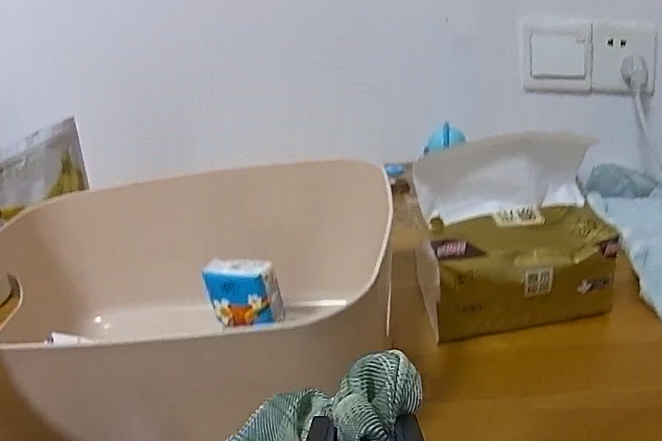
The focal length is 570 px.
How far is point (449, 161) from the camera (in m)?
0.362
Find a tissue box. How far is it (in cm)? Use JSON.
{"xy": [511, 268], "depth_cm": 36.1}
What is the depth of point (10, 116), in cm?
69.2
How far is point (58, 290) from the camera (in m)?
0.429
